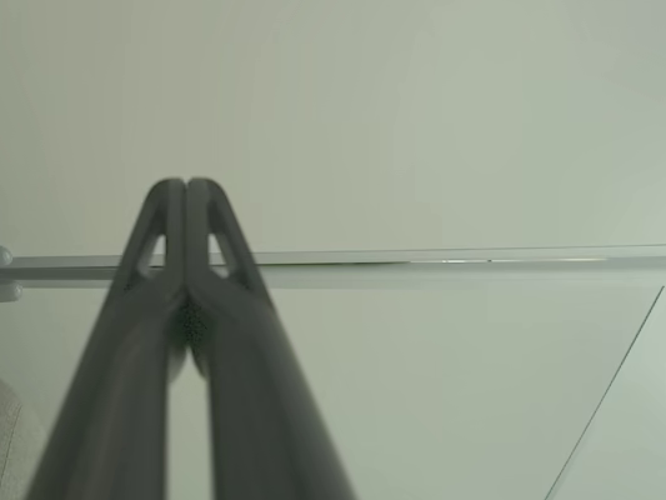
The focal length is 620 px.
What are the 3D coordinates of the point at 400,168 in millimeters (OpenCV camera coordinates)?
(86, -106, 810)

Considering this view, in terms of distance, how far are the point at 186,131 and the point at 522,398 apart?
80.0 centimetres

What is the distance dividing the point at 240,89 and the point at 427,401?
2.344 feet

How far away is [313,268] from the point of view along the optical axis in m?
0.915

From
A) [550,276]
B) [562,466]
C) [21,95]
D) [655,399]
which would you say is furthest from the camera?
[562,466]

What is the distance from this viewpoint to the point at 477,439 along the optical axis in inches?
50.57

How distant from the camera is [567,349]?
1.118 m

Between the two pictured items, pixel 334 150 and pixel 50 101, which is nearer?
pixel 50 101

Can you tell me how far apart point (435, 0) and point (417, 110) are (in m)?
0.138

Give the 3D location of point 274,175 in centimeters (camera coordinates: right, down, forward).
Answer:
(-7.3, -9.5, 78.5)

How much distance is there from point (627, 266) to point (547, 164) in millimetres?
255

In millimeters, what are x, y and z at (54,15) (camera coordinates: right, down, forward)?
(-290, -246, 579)

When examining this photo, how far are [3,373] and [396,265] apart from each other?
675 mm

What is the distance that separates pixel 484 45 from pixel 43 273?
25.92 inches

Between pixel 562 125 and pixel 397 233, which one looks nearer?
pixel 562 125

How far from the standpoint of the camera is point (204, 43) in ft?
2.089

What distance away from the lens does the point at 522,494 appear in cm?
146.4

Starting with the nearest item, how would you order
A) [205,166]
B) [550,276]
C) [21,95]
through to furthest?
[21,95]
[205,166]
[550,276]

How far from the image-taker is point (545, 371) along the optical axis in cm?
115.6

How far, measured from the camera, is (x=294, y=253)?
891mm

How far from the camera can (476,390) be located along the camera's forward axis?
117.3 centimetres

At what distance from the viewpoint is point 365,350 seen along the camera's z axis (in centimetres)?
105.9

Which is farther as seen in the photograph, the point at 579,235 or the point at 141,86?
the point at 579,235
